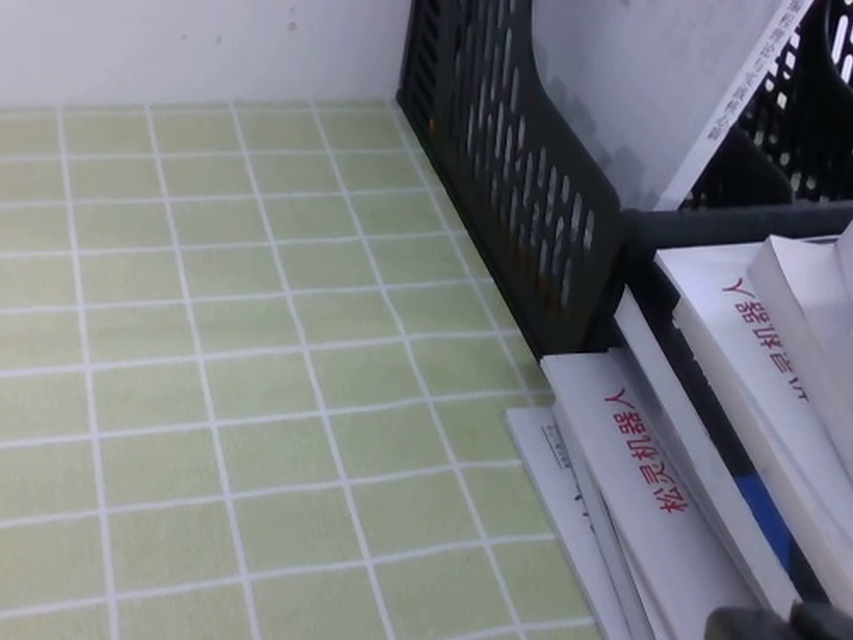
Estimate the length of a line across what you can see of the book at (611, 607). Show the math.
Real span ~ 1.9 cm
Edge pixels: (595, 615), (638, 595)
Span in the image = sqrt((638 - 595)**2 + (615 - 595)**2) = 47 px
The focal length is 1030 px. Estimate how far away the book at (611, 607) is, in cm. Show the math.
Depth = focal length * real span / span in the image = 1030 * 1.9 / 47 = 41.6 cm
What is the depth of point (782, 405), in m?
0.38
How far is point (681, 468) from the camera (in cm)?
42.1
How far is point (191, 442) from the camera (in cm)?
43.8
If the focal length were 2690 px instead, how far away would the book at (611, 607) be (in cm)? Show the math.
Depth = focal length * real span / span in the image = 2690 * 1.9 / 47 = 108.7 cm
